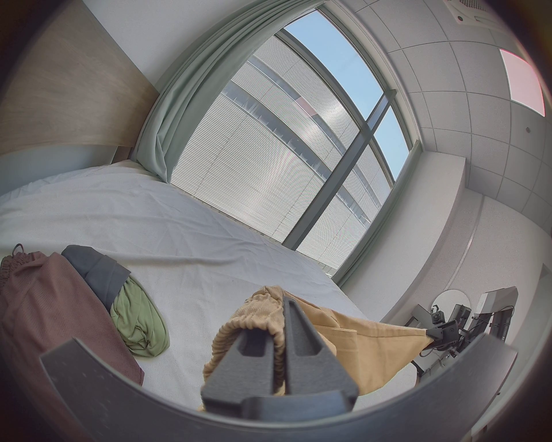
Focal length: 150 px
> How far away does the spot at x=218, y=234 sit from the point where this was shot? Use cm. Format: JSON
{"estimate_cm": 76}
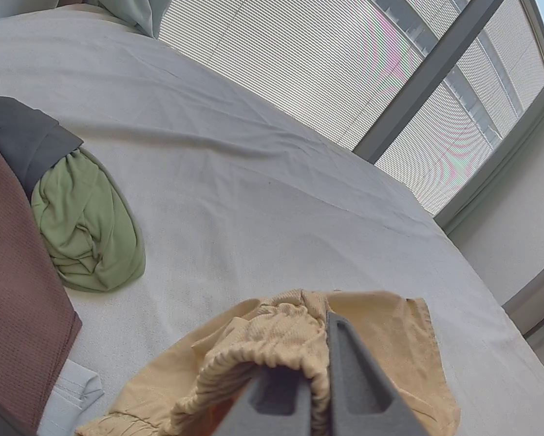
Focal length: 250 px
> How far away does the spot at x=199, y=28 sit from the point where this was shot? Use cm. Format: JSON
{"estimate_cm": 87}
